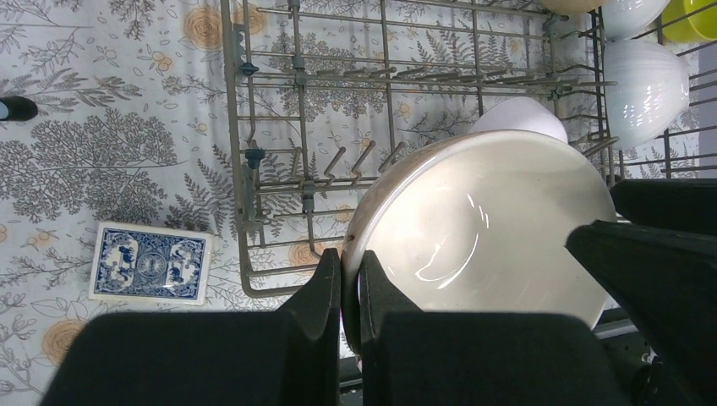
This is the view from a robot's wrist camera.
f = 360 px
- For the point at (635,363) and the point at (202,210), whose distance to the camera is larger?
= point at (635,363)
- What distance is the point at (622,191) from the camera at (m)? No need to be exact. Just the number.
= 0.16
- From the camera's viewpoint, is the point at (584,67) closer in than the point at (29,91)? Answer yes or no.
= No.
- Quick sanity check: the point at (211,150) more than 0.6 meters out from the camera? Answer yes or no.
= No.
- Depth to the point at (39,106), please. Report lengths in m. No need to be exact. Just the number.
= 0.30
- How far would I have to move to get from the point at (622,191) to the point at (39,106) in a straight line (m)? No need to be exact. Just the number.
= 0.41
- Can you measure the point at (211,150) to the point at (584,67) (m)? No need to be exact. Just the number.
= 0.46
